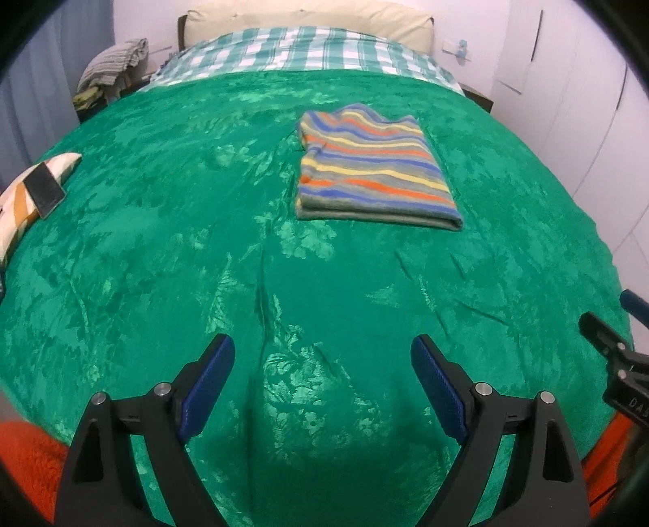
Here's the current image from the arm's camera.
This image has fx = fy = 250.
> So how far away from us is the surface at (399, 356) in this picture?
The camera is 6.6 inches from the surface at (399, 356).
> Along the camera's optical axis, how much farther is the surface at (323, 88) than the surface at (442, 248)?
The surface at (323, 88) is 12.7 inches farther back.
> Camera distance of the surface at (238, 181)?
About 10.8 inches.
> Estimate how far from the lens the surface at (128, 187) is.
That's 10.6 inches.
